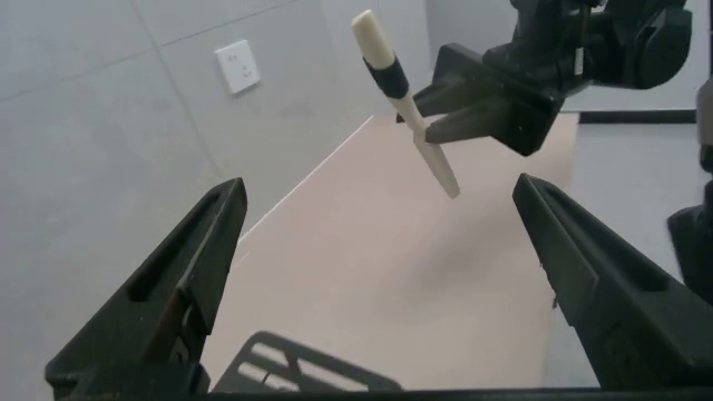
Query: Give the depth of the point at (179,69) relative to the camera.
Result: 62.2 centimeters
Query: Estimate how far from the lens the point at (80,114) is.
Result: 50.2 centimeters
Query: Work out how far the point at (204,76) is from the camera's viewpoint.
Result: 66.7 centimeters
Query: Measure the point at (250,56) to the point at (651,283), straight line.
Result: 80.0 centimeters
